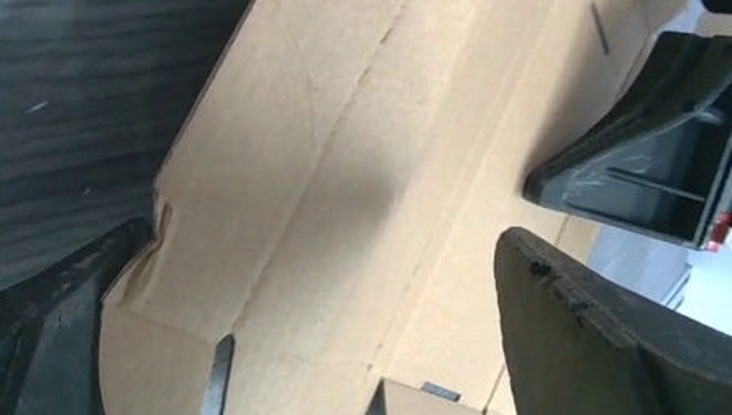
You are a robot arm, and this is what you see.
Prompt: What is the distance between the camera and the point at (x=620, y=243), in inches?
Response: 21.6 in

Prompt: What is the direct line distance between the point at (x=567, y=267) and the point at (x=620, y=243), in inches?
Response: 18.1 in

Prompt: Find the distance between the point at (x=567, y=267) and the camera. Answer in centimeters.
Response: 11.6 cm

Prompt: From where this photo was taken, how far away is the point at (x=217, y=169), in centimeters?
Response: 11.7 cm

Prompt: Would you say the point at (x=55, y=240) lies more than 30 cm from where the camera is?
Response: nope

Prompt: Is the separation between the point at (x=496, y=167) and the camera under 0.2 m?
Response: nope

